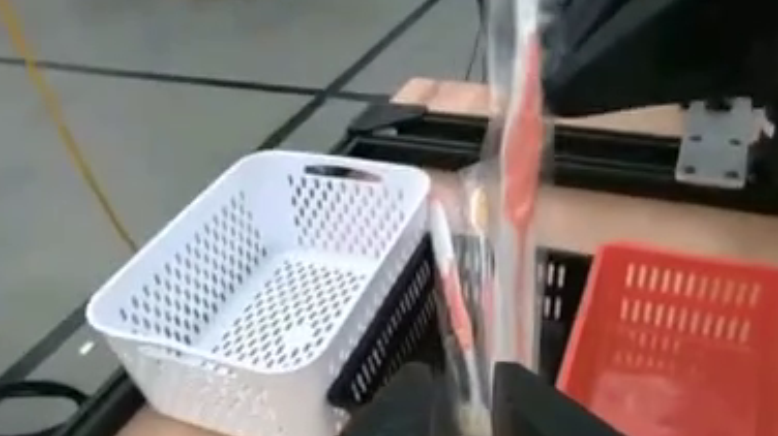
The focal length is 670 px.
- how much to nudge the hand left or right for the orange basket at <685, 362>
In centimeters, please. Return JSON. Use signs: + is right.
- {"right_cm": 16.4}
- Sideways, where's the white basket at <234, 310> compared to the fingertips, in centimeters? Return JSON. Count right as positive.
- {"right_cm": -12.5}
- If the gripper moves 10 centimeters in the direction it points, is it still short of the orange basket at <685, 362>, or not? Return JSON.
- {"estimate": true}
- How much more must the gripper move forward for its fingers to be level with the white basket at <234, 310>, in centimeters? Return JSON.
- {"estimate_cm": 34.2}
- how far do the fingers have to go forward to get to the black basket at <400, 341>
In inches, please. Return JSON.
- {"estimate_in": 10.6}
